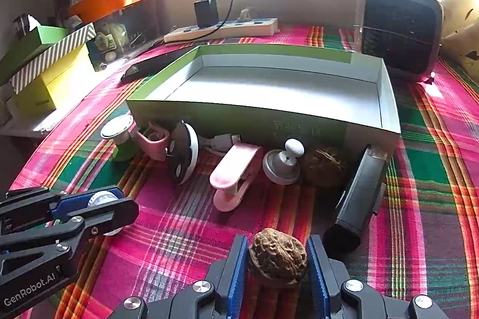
Any idea how wide the walnut at (277,261) is? A rough figure will do.
I'd say 3 centimeters.

What's the camera's distance to the walnut at (277,261)? A rough figure will do.
I'd say 10 centimeters.

